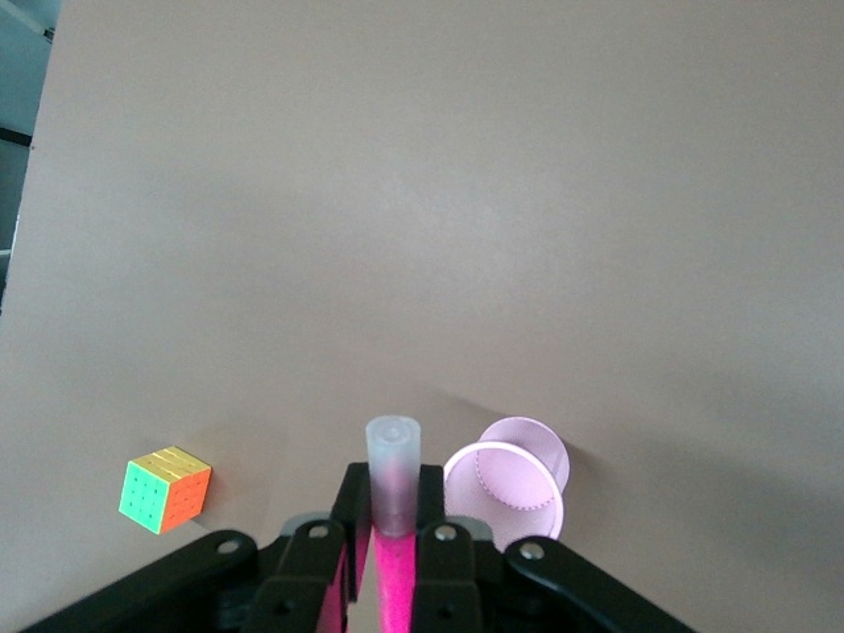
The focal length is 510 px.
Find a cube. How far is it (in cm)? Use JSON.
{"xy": [165, 484], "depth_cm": 51.7}
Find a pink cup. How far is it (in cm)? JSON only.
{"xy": [505, 480], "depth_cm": 44.8}
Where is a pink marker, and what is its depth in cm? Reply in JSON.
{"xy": [393, 445], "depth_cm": 14.1}
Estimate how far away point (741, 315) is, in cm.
38.3
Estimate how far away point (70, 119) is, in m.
0.623
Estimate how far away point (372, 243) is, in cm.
48.9
